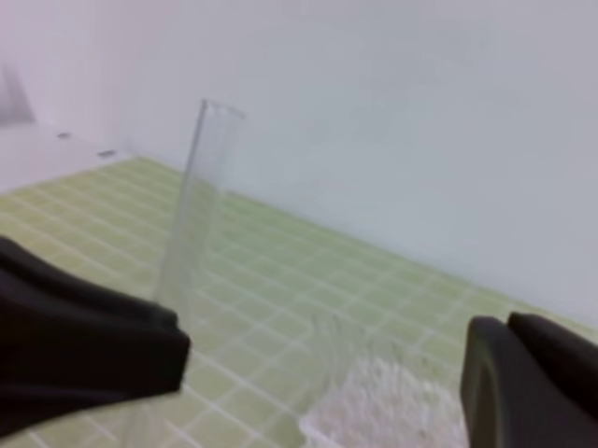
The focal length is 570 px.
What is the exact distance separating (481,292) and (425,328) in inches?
5.02

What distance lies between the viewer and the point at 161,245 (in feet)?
2.50

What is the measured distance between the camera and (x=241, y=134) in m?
0.92

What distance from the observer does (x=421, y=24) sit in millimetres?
683

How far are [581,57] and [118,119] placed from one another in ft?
2.66

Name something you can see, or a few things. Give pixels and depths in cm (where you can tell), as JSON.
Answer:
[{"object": "tube", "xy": [194, 224]}, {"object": "rack", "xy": [374, 406], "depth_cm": 41.6}]

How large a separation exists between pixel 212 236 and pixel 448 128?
0.34 meters

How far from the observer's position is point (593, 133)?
0.61m

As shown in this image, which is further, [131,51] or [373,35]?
[131,51]

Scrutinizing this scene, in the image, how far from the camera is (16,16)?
1.19 meters

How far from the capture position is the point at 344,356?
1.889ft

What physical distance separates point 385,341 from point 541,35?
365 mm

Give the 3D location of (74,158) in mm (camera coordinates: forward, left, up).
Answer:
(1061, 399, 152)

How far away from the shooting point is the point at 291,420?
48.6 cm

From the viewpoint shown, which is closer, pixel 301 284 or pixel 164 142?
pixel 301 284

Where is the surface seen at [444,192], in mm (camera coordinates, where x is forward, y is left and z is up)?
(733, -200, 61)

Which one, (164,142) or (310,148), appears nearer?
(310,148)

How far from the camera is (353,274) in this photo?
734mm
